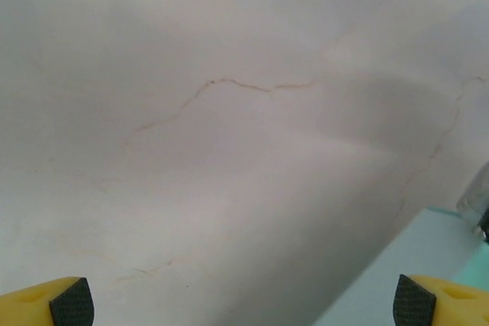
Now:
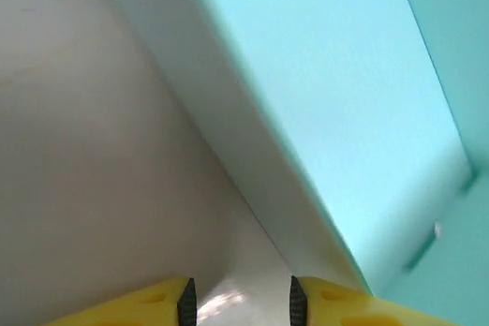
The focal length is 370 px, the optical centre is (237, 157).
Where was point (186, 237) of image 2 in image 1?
out of view
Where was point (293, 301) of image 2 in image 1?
on the gripper
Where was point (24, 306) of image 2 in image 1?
out of view
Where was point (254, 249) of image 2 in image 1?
out of view
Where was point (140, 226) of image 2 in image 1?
out of view
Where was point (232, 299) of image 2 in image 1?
out of view
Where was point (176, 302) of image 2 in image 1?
on the gripper
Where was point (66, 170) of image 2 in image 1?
out of view
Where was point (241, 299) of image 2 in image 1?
out of view
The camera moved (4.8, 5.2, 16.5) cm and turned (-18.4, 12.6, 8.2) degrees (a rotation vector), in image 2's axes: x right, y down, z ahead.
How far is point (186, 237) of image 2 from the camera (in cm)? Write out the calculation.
Same point in image 1: out of view, so can't triangulate
Depth: about 9.4 cm
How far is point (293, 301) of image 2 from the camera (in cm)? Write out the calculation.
Same point in image 1: it moves with the camera, so can't triangulate
Depth: about 8.9 cm
